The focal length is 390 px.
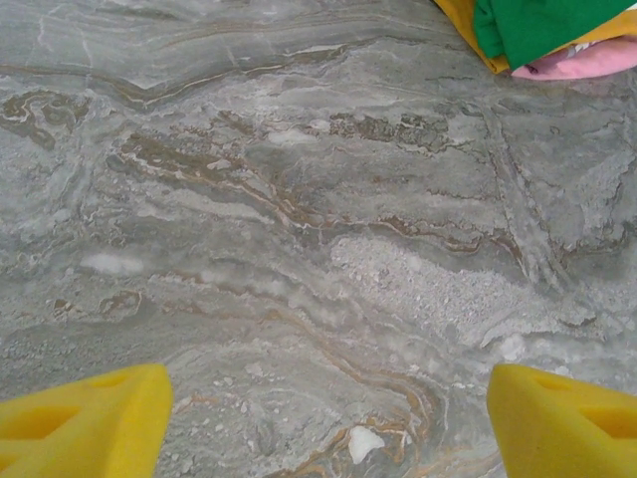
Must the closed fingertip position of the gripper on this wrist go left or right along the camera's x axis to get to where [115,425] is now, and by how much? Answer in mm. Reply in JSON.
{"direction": "left", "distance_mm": 40}

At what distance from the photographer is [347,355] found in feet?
0.797

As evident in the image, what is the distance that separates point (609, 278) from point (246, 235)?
31.4cm

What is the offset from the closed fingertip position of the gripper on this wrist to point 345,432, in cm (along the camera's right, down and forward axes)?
(1.2, 7.5, 13.0)

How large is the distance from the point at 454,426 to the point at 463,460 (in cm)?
1.9

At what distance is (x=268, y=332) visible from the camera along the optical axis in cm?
23.6

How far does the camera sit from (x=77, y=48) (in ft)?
0.939

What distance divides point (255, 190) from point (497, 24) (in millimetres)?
324

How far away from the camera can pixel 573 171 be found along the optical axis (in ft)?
1.280

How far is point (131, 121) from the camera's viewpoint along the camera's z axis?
27.2 cm

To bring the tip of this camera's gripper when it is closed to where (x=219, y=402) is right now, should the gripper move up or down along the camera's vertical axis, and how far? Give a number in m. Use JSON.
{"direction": "down", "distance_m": 0.054}

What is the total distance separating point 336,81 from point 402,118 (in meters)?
0.068

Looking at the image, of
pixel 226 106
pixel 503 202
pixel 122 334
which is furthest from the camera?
pixel 503 202

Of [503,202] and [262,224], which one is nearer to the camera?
[262,224]

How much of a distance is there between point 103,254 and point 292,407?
0.142 metres

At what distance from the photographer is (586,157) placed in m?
0.407

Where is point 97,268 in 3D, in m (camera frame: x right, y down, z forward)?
(-0.131, 0.017, 0.224)

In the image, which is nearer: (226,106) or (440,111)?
(226,106)

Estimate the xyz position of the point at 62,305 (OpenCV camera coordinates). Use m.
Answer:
(-0.142, 0.036, 0.211)

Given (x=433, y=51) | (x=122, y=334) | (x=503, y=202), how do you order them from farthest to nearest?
(x=433, y=51) > (x=503, y=202) > (x=122, y=334)

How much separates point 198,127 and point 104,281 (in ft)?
0.420

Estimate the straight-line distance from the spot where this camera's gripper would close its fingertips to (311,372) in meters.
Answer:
0.146

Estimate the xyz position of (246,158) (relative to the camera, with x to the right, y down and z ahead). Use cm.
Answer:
(-5.6, -5.9, 28.6)

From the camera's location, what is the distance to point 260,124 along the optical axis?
303 millimetres

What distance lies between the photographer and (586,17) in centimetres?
35.7

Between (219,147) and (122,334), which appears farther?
(219,147)

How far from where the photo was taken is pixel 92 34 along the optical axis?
11.64 inches
